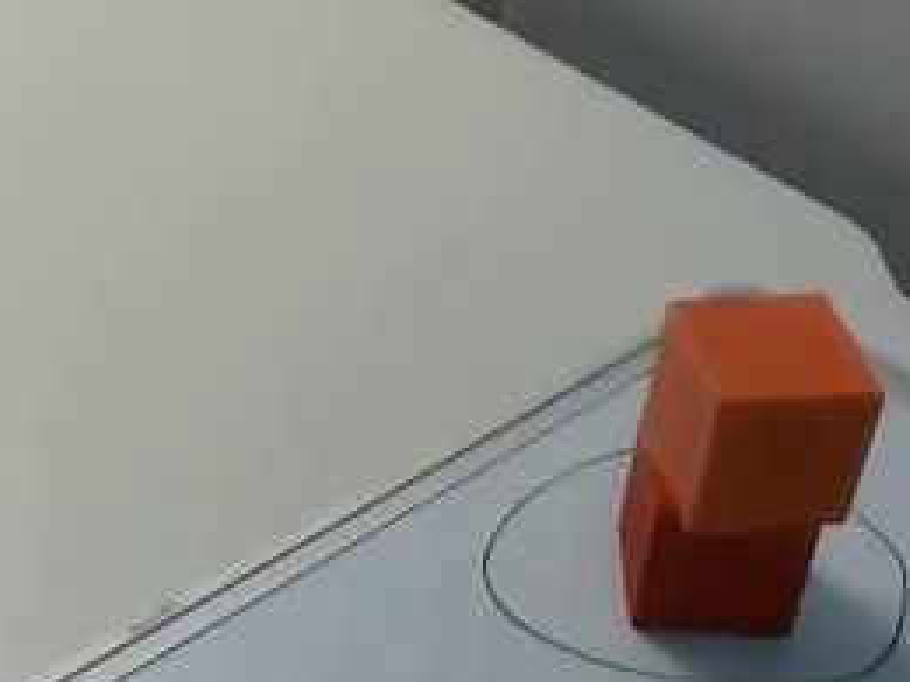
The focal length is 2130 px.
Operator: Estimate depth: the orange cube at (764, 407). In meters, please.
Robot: 0.597 meters
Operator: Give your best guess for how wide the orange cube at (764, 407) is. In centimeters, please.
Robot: 7.0 centimeters
